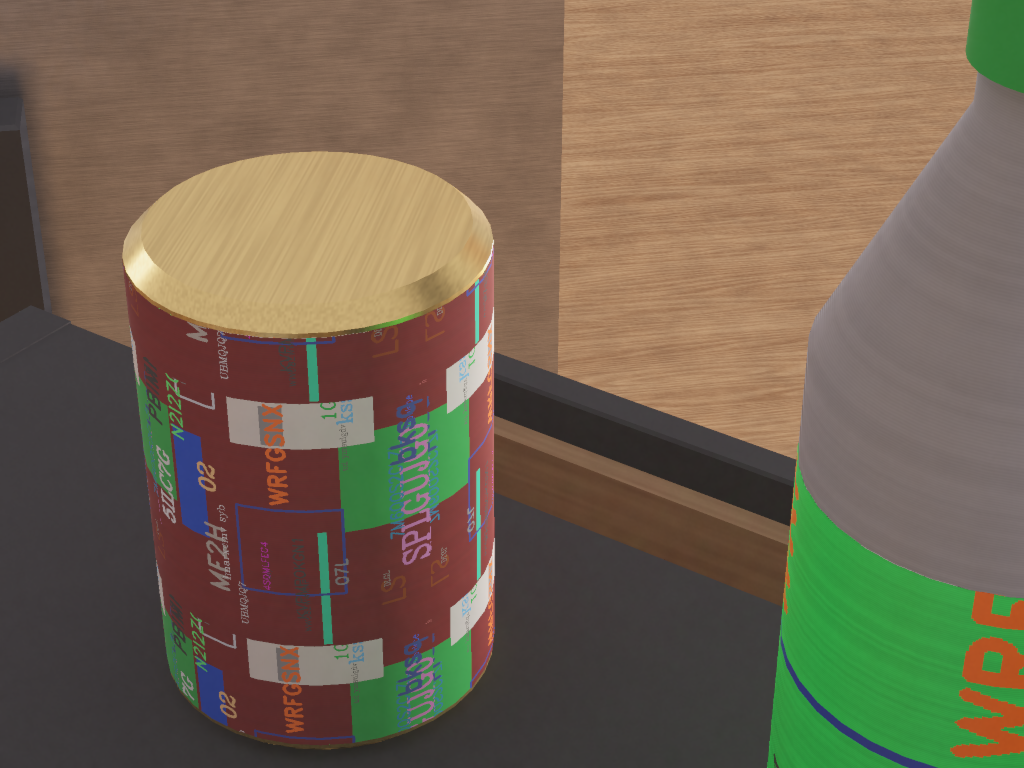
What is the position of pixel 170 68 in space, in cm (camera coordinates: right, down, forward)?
(-32.7, -30.2, 192.0)

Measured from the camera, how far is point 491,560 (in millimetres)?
437

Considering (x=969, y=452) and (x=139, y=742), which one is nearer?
(x=969, y=452)

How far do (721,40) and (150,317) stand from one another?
12.182ft

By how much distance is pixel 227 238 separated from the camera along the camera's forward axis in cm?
39.4

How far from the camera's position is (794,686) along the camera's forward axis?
0.32 m

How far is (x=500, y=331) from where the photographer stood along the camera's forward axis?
2.13 meters

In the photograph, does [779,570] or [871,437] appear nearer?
[871,437]

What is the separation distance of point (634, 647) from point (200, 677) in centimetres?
10.0

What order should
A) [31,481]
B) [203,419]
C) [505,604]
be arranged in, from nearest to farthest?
1. [203,419]
2. [505,604]
3. [31,481]

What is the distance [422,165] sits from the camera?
2.02 m

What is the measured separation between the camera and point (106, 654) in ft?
1.50

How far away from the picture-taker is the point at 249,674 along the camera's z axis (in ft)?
1.37

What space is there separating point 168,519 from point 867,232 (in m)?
2.98

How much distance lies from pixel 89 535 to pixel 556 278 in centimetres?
163.0

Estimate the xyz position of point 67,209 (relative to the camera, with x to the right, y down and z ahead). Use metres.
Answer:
(-0.439, -0.172, 1.980)

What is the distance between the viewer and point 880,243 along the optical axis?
0.29m
